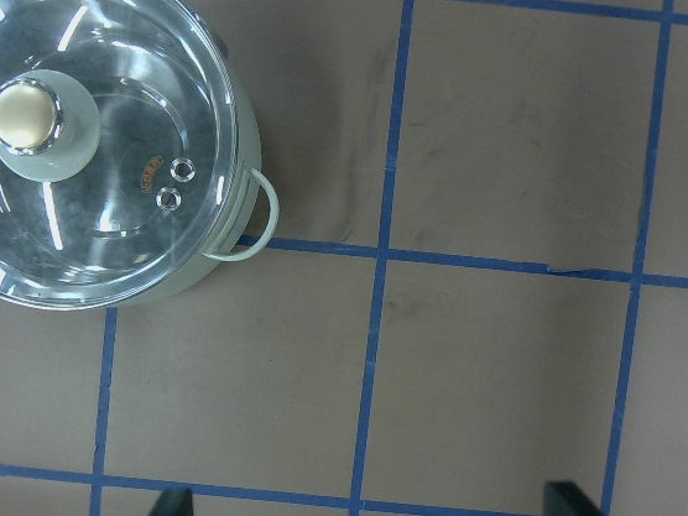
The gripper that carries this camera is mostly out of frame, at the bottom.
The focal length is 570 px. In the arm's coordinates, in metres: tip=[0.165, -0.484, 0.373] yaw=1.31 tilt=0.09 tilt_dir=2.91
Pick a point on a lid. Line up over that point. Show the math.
Lid: pixel (107, 230)
Where the gripper would land: (336, 347)
Error right in the image ≈ -0.174 m
Error up in the image ≈ 0.103 m
Image right, in the arm's axes = (cos(yaw), sin(yaw)) = (cos(1.31), sin(1.31)) = (0.258, 0.966)
Image up, in the arm's axes = (-sin(yaw), cos(yaw)) = (-0.966, 0.258)
Move = error right × image right + error up × image up = -0.174 × (0.258, 0.966) + 0.103 × (-0.966, 0.258) = (-0.144, -0.142) m
Target = tip + move = (0.165, -0.484) + (-0.144, -0.142) = (0.021, -0.626) m
Distance to move = √((-0.144)² + (-0.142)²) = 0.202 m
Lined up already (within 0.02 m)? 0.202 ≥ 0.02, so no
